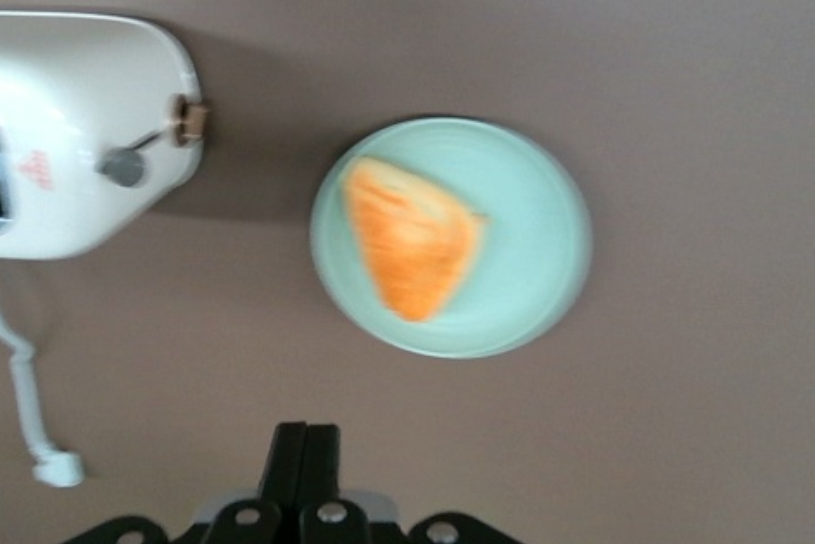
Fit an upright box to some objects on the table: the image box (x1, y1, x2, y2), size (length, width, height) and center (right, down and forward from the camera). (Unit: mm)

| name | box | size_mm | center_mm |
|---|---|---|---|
| light blue plate | [311, 117, 592, 357] | [207, 194, 16] | [31, -22, 520] |

